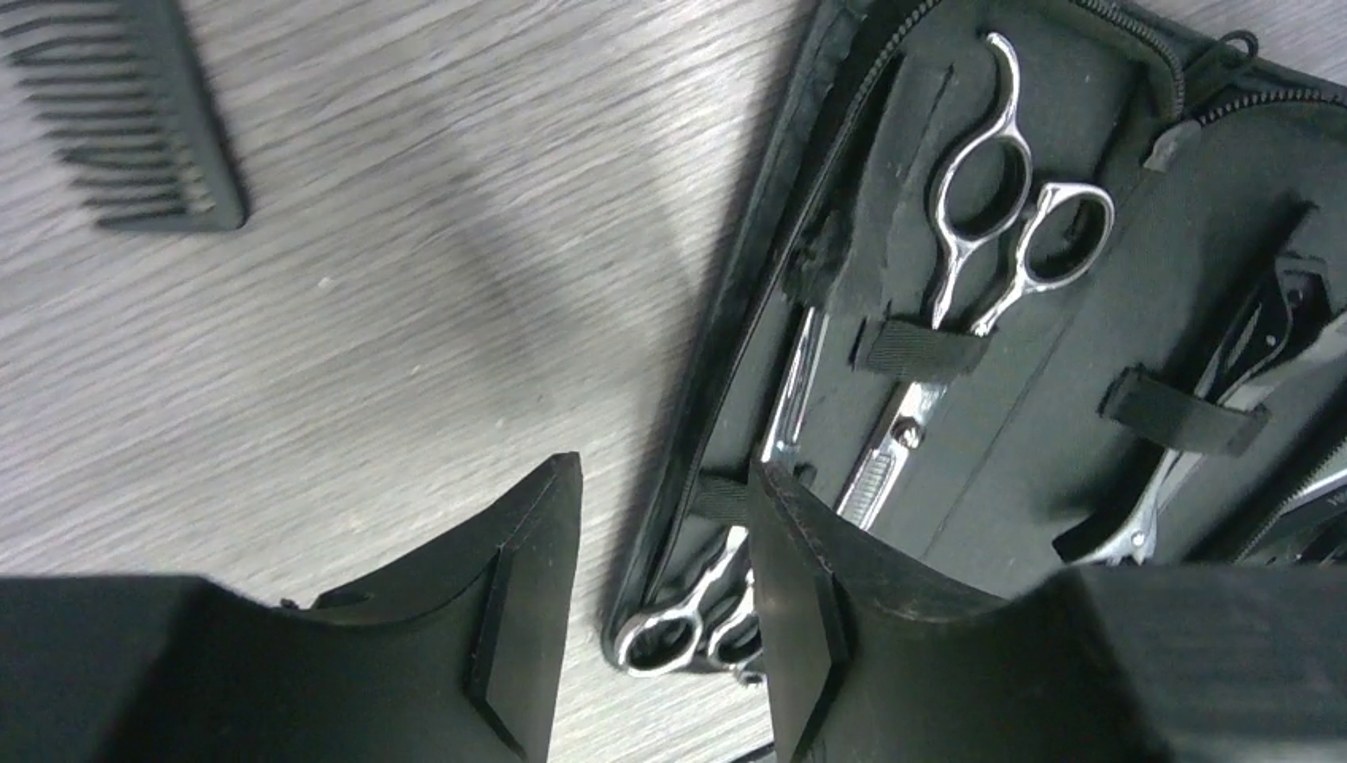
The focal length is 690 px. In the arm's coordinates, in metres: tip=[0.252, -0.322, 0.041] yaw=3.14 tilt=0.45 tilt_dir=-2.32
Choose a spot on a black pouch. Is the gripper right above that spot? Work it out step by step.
Black pouch: pixel (1166, 118)
Where the gripper would land: (626, 402)
Gap right in the image ≈ 0.133 m
Gap up in the image ≈ 0.063 m
Image right, in the arm's axes = (cos(yaw), sin(yaw)) = (cos(3.14), sin(3.14)) = (-1.000, 0.002)
Image up, in the arm's axes = (-sin(yaw), cos(yaw)) = (-0.002, -1.000)
Move = gap right · image right + gap up · image up = 0.133 · (-1.000, 0.002) + 0.063 · (-0.002, -1.000) = (-0.133, -0.063) m
Target = tip + move = (0.252, -0.322) + (-0.133, -0.063) = (0.119, -0.385) m
Distance to move = √((-0.133)² + (-0.063)²) = 0.147 m
Lined up (within 0.02 m)? 0.147 ≥ 0.02, so no
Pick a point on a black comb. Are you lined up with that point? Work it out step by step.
Black comb: pixel (100, 51)
Where the gripper would land: (626, 402)
Gap right in the image ≈ -0.081 m
Gap up in the image ≈ 0.082 m
Image right, in the arm's axes = (cos(yaw), sin(yaw)) = (cos(3.14), sin(3.14)) = (-1.000, 0.002)
Image up, in the arm's axes = (-sin(yaw), cos(yaw)) = (-0.002, -1.000)
Move = gap right · image right + gap up · image up = -0.081 · (-1.000, 0.002) + 0.082 · (-0.002, -1.000) = (0.081, -0.082) m
Target = tip + move = (0.252, -0.322) + (0.081, -0.082) = (0.333, -0.404) m
Distance to move = √(0.081² + (-0.082)²) = 0.115 m
Lined up (within 0.02 m)? 0.115 ≥ 0.02, so no
